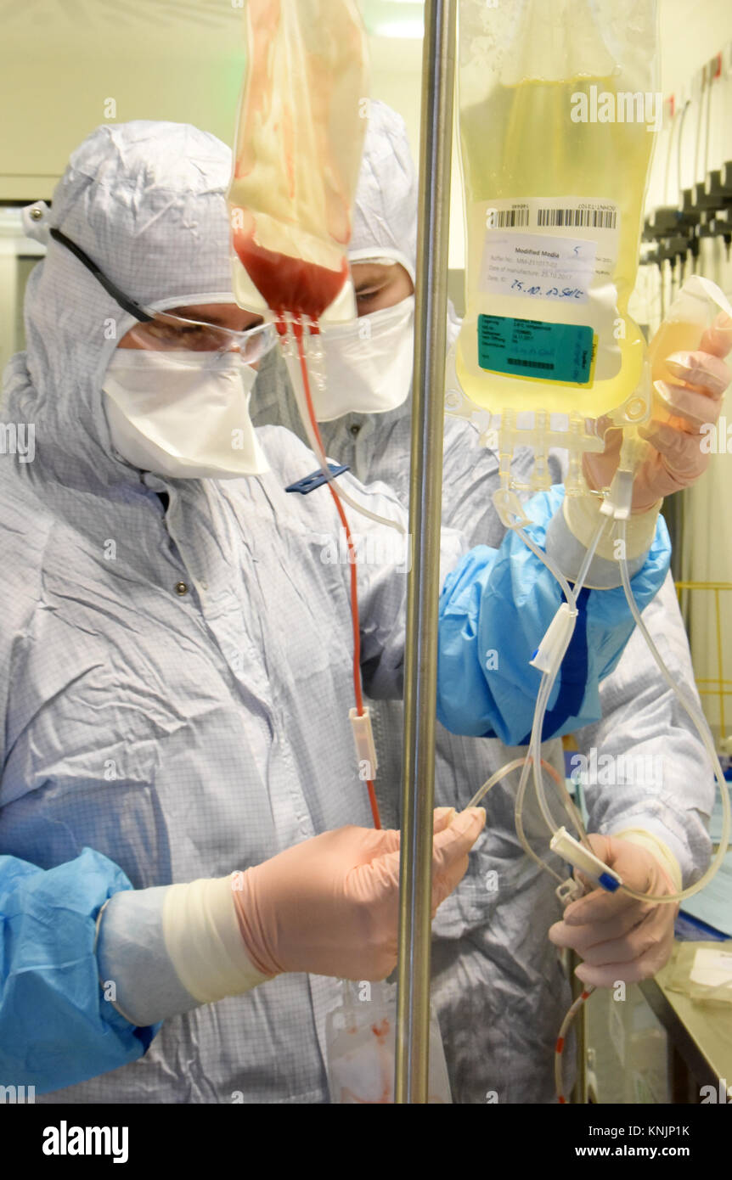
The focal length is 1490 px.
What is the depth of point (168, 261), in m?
0.992
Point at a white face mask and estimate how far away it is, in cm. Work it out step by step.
Location: (183, 413)
Edges: (104, 379), (268, 466)
Size in pixels = sqrt((268 - 104)**2 + (466 - 379)**2) = 186 px
Physical size ~ 12.6 cm
Distance = focal length * physical size / size in pixels = 1490 * 12.6 / 186 = 100.9 cm
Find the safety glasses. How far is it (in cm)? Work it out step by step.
Location: (175, 323)
Edges: (50, 232), (260, 359)
Size in pixels = sqrt((260 - 50)**2 + (359 - 232)**2) = 245 px
Physical size ~ 16.8 cm
Distance = focal length * physical size / size in pixels = 1490 * 16.8 / 245 = 102.2 cm
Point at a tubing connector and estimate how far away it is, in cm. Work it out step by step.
Location: (584, 861)
Edges: (553, 835), (619, 887)
Size in pixels = sqrt((619 - 553)**2 + (887 - 835)**2) = 84 px
Physical size ~ 5.0 cm
Distance = focal length * physical size / size in pixels = 1490 * 5.0 / 84 = 88.7 cm
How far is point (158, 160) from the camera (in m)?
1.000
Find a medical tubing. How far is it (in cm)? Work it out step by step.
Location: (350, 560)
Edges: (300, 323), (378, 826)
Size in pixels = sqrt((378 - 300)**2 + (826 - 323)**2) = 509 px
Physical size ~ 34.2 cm
Distance = focal length * physical size / size in pixels = 1490 * 34.2 / 509 = 100.1 cm
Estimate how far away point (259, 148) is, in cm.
75.2
